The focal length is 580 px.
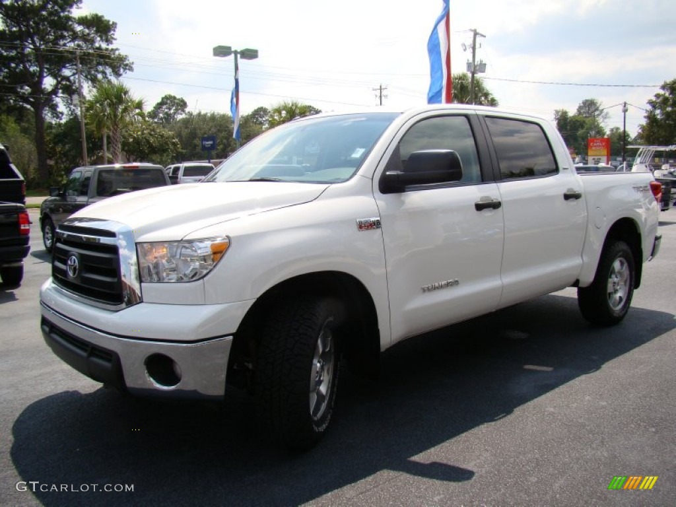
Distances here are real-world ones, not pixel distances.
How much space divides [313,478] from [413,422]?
0.88 metres

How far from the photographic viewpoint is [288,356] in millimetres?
2869

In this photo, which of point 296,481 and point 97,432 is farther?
point 97,432

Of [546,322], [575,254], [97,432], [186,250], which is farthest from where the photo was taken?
[546,322]

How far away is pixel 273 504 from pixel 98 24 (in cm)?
4972

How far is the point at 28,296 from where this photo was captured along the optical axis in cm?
736

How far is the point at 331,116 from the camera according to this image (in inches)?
168

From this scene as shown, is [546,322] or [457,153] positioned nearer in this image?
[457,153]

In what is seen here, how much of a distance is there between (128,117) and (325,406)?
30.4 meters

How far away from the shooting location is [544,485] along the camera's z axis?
2818mm

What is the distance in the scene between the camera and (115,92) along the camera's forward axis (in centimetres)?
2967

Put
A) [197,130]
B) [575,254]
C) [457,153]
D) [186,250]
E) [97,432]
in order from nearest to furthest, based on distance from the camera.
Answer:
[186,250]
[97,432]
[457,153]
[575,254]
[197,130]

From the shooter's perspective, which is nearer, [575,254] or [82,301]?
[82,301]

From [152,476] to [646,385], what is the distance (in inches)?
131

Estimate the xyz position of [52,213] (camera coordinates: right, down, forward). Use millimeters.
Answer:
(-5531, -774, 11258)

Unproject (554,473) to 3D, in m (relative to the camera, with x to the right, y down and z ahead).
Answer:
(1.09, 1.11, 2.93)

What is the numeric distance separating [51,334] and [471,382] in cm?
278

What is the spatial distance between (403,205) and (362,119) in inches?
30.6

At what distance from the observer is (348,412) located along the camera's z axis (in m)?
3.68

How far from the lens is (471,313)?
4.03m

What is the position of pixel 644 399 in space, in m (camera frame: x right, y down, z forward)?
(2.03, 0.97, 3.84)

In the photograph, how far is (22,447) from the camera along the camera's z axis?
320cm

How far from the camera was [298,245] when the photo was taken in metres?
2.95
